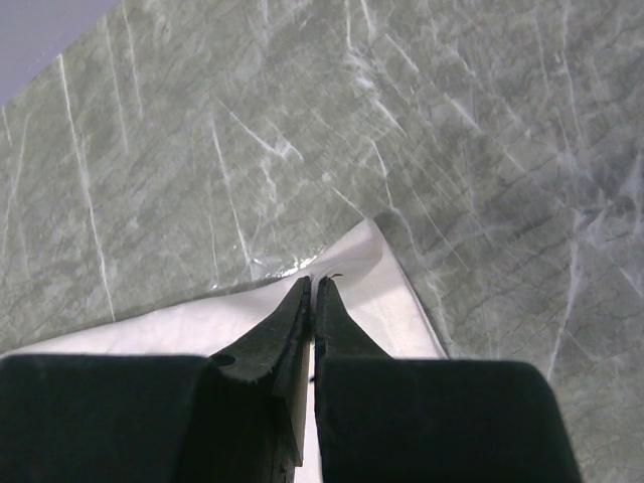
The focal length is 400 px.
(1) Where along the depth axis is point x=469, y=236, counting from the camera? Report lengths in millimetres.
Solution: Approximately 200mm.
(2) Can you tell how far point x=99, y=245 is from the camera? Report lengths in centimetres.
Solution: Close to 27.8cm.
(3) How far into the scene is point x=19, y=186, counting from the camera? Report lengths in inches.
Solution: I'd say 11.7in.
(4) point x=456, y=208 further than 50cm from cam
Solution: No.
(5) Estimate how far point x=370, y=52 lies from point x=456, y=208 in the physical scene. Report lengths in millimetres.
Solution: About 93mm, straight-line.
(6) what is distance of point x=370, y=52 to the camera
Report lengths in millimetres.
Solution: About 207mm.
